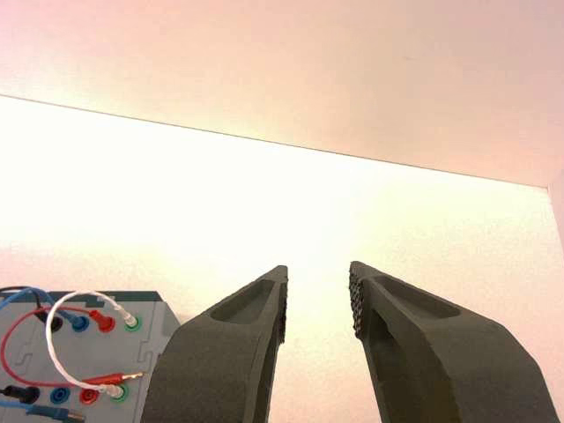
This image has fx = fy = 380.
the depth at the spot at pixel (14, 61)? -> The depth is 565 mm.
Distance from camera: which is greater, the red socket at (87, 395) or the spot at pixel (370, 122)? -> It would be the spot at pixel (370, 122).
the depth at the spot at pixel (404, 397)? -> I'd say 99 mm.
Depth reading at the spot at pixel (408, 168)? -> Roughly 556 mm.
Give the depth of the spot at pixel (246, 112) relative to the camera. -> Somewhere near 545 mm.
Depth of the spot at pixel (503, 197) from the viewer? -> It's 528 mm away.
